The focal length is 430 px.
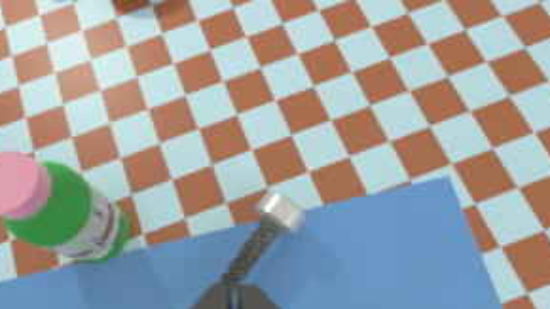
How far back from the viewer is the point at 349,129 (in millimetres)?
318

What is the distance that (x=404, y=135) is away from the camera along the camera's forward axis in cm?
31.7

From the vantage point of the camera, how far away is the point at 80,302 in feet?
0.87

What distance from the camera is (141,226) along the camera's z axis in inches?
11.32

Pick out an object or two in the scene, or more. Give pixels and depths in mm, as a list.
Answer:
- bolt (264,236): 264 mm
- bottle (52,207): 198 mm

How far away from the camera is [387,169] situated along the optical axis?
0.31 metres

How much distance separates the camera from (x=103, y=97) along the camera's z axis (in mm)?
326
